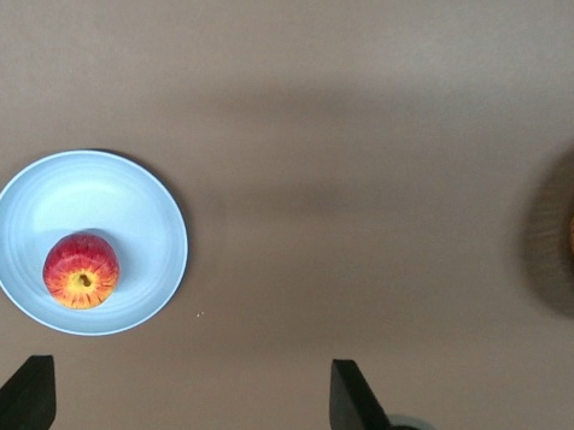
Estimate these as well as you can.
(1) If the robot must push one through a tight opening, which is the safer choice, the apple or the blue plate @ [97, 192]?
Solution: the apple
(2) Suppose the planner mirrors the frame horizontally. Which side, right or left, holds the apple?
Solution: right
(3) When grasped by the same hand, would the blue plate @ [97, 192] stick out further from the fingers than the apple?
Solution: yes
(4) Suppose a toy car drives from the blue plate @ [97, 192] straight to the photo's right side. Does it have to cross the middle of the photo?
Solution: yes
